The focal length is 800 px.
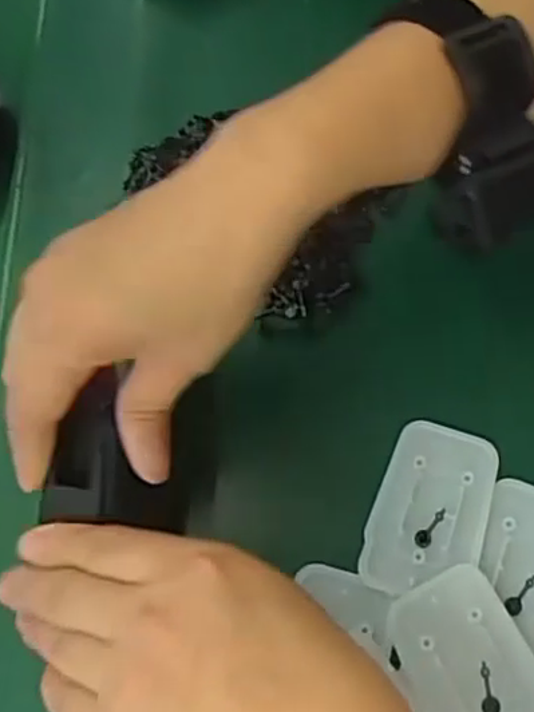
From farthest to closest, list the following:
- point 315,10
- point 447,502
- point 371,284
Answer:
point 315,10, point 371,284, point 447,502

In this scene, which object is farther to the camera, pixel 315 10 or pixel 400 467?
pixel 315 10

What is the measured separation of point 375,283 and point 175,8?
0.196m

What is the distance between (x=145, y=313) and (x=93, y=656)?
0.347ft

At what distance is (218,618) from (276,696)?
27 mm

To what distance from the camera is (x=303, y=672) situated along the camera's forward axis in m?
0.249

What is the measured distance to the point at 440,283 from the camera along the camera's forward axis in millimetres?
371

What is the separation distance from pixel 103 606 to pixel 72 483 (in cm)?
5.9

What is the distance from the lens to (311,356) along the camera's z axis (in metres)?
0.372

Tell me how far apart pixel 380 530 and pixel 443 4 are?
20.8 centimetres

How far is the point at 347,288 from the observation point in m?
0.371

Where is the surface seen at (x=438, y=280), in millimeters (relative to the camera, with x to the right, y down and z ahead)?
(82, -36, 371)

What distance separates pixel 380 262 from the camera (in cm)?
37.0

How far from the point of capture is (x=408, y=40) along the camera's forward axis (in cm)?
27.6

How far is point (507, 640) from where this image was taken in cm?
30.9

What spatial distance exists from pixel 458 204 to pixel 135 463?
0.497ft

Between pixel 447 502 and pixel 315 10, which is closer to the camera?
pixel 447 502

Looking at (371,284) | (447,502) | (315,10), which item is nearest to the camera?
(447,502)

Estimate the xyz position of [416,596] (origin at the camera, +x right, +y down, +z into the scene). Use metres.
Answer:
(0.059, 0.091, 0.320)

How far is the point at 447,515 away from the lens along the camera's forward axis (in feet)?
1.086

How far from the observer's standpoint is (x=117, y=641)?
26.4 cm

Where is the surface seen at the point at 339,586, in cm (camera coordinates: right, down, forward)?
(3.0, 8.9, 33.1)
